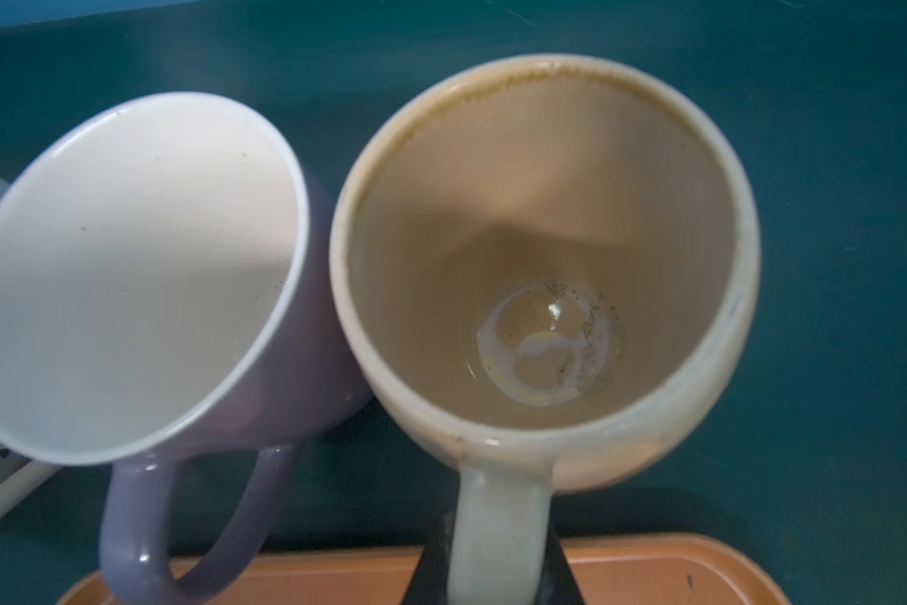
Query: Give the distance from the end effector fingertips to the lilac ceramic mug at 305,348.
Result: The lilac ceramic mug at 305,348 is 0.061 metres away.
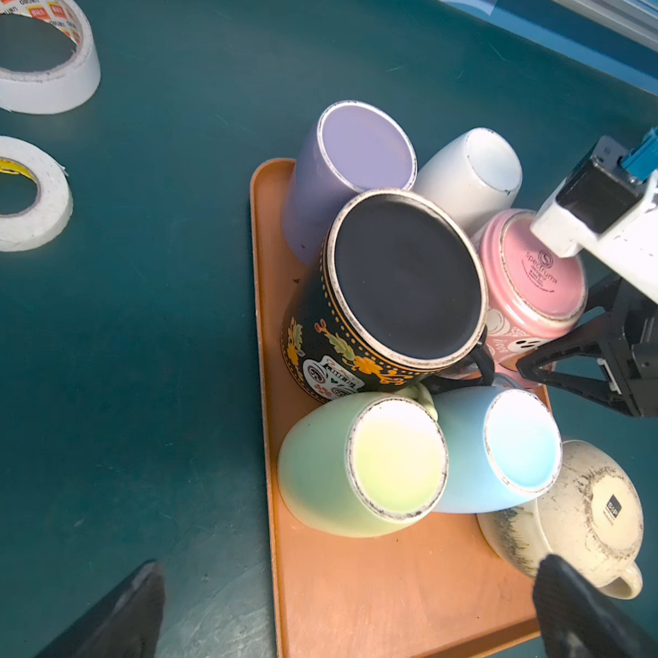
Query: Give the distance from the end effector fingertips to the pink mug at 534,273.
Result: The pink mug at 534,273 is 0.210 metres away.
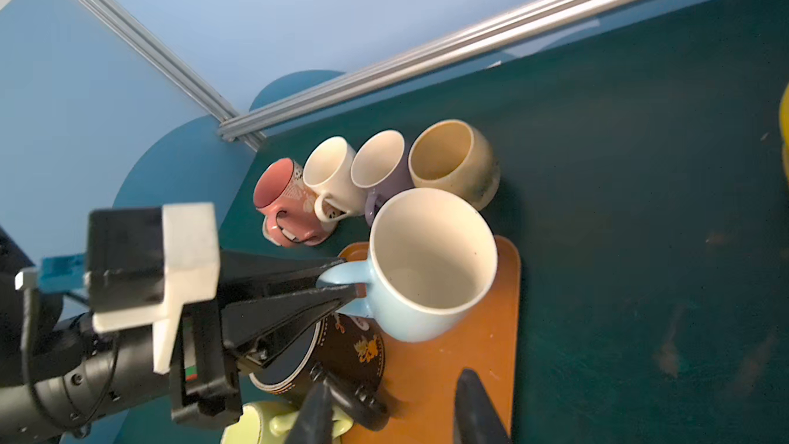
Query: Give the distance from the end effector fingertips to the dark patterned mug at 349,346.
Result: The dark patterned mug at 349,346 is 0.340 metres away.
